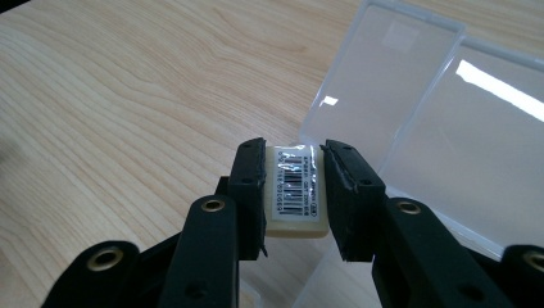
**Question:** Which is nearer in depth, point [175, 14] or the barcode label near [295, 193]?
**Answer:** the barcode label near [295, 193]

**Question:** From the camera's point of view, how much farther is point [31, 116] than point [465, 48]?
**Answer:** 7 cm

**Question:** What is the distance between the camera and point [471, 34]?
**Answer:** 22 cm

